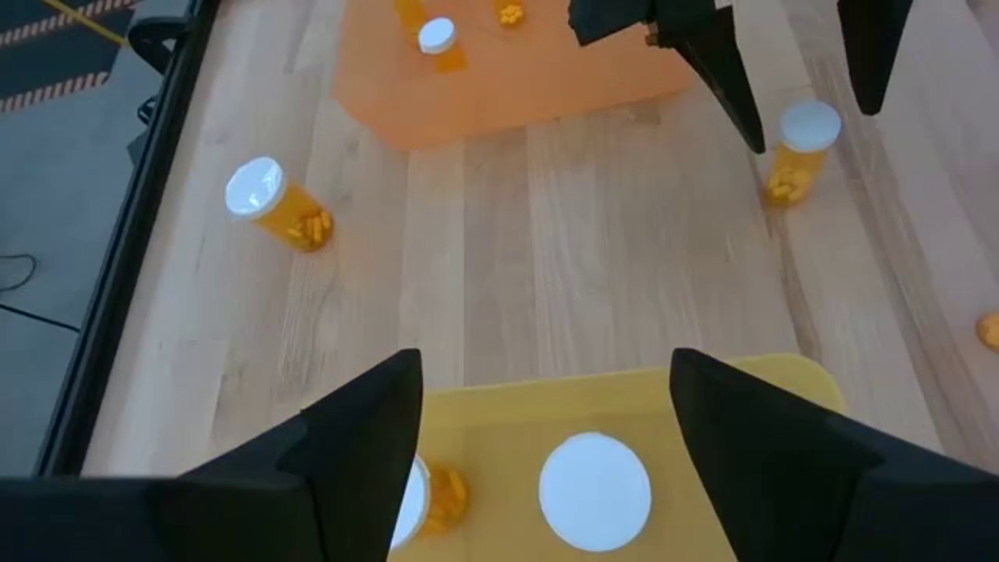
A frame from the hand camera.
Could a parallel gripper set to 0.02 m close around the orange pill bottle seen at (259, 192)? no
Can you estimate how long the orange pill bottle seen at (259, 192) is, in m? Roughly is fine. roughly 0.08 m
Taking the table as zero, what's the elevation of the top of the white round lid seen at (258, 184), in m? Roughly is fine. roughly 0.07 m
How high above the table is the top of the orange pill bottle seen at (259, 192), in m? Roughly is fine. roughly 0.07 m
